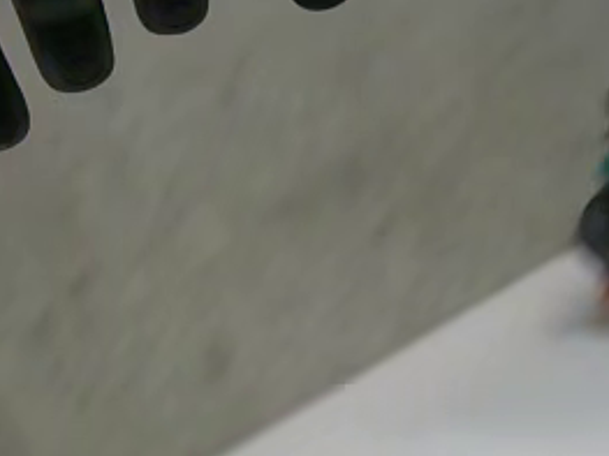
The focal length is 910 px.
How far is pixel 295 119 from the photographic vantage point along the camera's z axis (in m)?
0.778

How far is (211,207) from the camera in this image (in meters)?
0.725

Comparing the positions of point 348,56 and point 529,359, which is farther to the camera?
point 348,56

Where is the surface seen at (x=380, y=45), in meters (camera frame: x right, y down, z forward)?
(0.069, -0.161, 0.838)

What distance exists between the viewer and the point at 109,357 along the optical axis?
2.182ft

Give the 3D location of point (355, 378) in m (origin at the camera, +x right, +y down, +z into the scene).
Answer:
(0.044, 0.132, 0.785)

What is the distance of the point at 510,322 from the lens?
77.7 centimetres

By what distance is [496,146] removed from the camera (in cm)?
91.1

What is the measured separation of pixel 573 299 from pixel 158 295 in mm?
349

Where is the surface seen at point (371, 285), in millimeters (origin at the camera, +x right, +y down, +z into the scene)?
(60, 52, 808)

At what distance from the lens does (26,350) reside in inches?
24.86

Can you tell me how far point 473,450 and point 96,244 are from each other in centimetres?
31.1

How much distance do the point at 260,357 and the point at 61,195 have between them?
0.201m

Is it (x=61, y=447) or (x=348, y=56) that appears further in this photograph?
(x=348, y=56)

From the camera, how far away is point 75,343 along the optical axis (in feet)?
2.139

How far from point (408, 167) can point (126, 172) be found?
0.275 metres

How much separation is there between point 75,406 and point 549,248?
1.725 feet

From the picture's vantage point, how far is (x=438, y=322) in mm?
849

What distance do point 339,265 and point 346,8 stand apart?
0.223 m

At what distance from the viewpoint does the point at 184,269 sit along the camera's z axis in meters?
0.707

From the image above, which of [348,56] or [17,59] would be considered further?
[348,56]
